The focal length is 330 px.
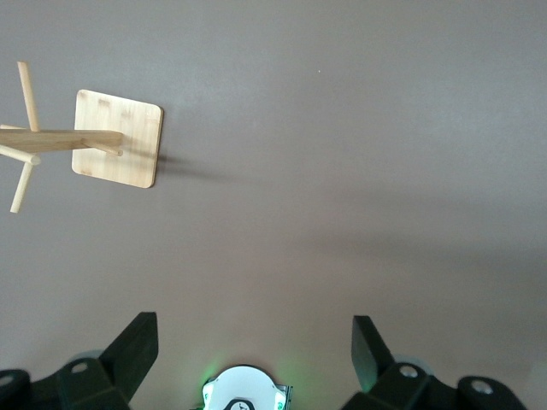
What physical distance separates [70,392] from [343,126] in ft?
1.943

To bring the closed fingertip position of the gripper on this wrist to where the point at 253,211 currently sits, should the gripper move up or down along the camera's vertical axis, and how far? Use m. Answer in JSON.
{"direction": "up", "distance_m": 0.057}

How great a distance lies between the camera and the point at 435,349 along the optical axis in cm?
71.0

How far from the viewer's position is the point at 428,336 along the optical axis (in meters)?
0.704

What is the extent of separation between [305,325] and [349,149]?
37.9 centimetres

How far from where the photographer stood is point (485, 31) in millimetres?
576

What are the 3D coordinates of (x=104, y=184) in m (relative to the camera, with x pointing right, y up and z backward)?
(-0.342, 0.047, -0.656)

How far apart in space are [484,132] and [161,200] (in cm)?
63.1

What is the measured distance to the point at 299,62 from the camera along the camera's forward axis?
1.958 feet

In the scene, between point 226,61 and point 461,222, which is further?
point 461,222

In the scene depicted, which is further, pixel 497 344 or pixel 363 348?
pixel 497 344

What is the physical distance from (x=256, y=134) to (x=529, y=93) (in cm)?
50.1

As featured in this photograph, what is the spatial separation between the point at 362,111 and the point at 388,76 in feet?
0.247

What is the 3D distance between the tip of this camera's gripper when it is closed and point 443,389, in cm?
8.7

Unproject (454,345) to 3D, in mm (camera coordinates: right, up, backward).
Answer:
(383, -295, -706)

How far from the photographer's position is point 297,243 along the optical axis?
66.9 centimetres

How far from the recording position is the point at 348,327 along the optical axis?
705mm

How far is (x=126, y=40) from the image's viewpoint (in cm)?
59.8

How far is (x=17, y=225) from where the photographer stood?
68.1cm

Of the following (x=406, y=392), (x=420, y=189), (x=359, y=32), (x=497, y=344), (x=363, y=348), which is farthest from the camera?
(x=497, y=344)

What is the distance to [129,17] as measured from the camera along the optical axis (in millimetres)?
589

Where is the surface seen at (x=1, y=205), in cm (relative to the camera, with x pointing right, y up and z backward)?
(-56.2, 0.7, -67.1)

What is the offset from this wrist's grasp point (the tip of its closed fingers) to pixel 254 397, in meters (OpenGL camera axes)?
(-0.035, -0.328, -0.515)

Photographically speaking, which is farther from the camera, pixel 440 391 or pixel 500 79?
pixel 500 79

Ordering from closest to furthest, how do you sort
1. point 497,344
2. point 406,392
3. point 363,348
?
point 406,392
point 363,348
point 497,344

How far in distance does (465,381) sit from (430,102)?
605mm

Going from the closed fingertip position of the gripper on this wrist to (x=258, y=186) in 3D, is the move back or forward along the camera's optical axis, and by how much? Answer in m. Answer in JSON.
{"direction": "forward", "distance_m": 0.483}
